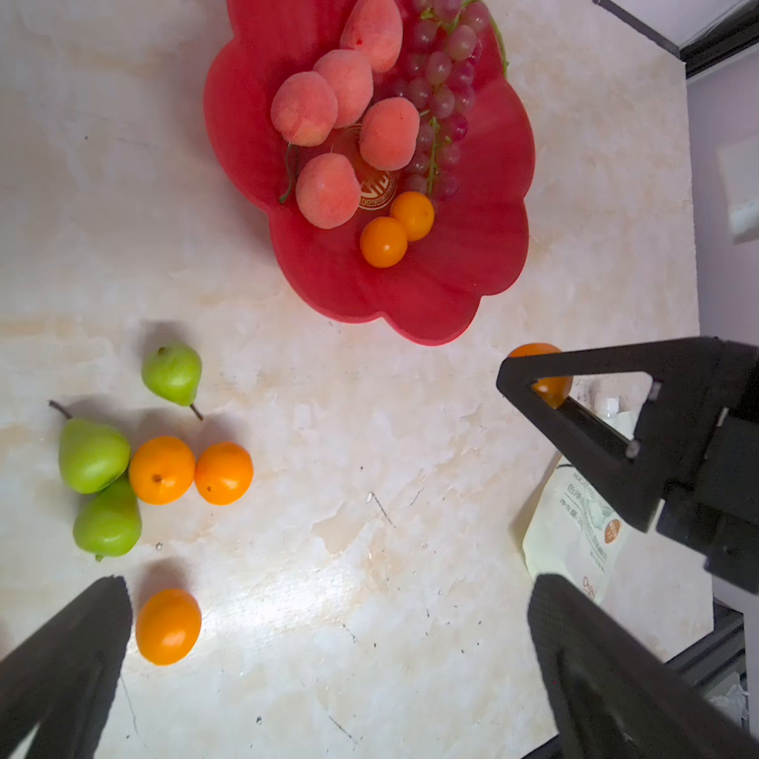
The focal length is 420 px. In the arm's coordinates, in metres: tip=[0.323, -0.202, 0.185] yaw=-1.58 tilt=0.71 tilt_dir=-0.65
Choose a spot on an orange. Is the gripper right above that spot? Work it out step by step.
Orange: pixel (224, 465)
Where the gripper would land: (191, 487)
Offset right in the picture ≈ 0.017 m
Offset up in the picture ≈ 0.010 m
Picture right, in the arm's axes = (cos(yaw), sin(yaw)) = (cos(-1.58), sin(-1.58)) = (-0.009, -1.000)
Picture up, in the arm's axes = (-sin(yaw), cos(yaw)) = (1.000, -0.009)
Move = offset right × picture right + offset up × picture up = 0.017 × (-0.009, -1.000) + 0.010 × (1.000, -0.009) = (0.010, -0.017) m
New position = tip + move = (0.323, -0.202) + (0.010, -0.017) = (0.333, -0.219) m
Distance to move = √(0.010² + (-0.017)²) = 0.01972 m
Lined up (within 0.02 m)? 0.01972 < 0.02, so yes
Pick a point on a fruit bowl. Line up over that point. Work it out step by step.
Fruit bowl: pixel (465, 262)
Where the gripper would land: (191, 487)
Offset right in the picture ≈ 0.195 m
Offset up in the picture ≈ 0.140 m
Picture right, in the arm's axes = (cos(yaw), sin(yaw)) = (cos(-1.58), sin(-1.58)) = (-0.009, -1.000)
Picture up, in the arm's axes = (-sin(yaw), cos(yaw)) = (1.000, -0.009)
Move = offset right × picture right + offset up × picture up = 0.195 × (-0.009, -1.000) + 0.140 × (1.000, -0.009) = (0.138, -0.196) m
New position = tip + move = (0.323, -0.202) + (0.138, -0.196) = (0.461, -0.398) m
Distance to move = √(0.138² + (-0.196)²) = 0.240 m
Lined up already (within 0.02 m)? 0.240 ≥ 0.02, so no
